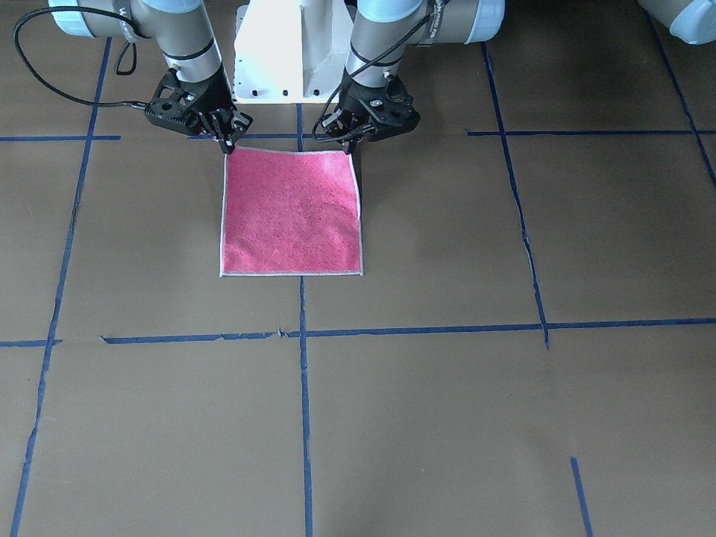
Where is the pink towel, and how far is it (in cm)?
(284, 213), 91.8 cm
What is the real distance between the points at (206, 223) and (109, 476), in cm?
42.8
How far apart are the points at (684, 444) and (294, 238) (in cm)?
69.4
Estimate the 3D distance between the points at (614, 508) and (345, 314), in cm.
48.7
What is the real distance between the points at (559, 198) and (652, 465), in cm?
47.3
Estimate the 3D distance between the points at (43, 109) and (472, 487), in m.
1.017
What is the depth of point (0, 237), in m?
0.880
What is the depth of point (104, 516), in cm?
71.4
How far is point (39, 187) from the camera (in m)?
0.923
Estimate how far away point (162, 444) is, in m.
0.755
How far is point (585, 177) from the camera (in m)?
0.984
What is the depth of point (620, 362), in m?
0.839
